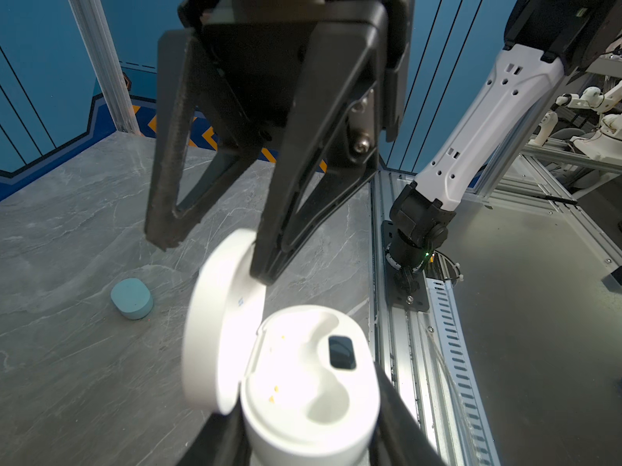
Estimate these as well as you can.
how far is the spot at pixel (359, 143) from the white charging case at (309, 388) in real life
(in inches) Approx. 3.5 in
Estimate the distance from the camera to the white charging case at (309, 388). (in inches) Approx. 2.9 in
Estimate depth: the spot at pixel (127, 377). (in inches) Approx. 12.7 in
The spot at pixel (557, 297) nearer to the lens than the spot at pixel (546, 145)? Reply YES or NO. YES
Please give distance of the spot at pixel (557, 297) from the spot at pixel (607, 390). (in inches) Approx. 6.0 in
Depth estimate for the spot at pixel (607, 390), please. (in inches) Approx. 15.2 in
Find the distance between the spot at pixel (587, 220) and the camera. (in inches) Approx. 27.3 in
